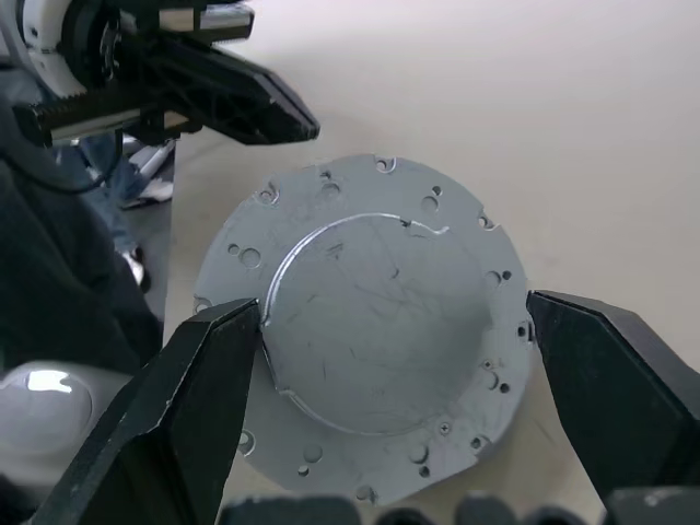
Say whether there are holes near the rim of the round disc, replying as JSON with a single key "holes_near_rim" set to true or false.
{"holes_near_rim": true}
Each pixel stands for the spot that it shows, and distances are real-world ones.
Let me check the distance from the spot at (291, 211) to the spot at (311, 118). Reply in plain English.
Best guess: 2.7in.
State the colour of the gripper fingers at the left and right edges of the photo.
The gripper fingers are black.
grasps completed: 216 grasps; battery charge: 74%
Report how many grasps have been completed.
216 grasps
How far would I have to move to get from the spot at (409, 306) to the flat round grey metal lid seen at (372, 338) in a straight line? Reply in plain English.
Just about 0.5in.
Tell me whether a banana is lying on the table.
No, there is no banana on the table.
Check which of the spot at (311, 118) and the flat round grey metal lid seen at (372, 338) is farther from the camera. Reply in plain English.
My answer is the spot at (311, 118).
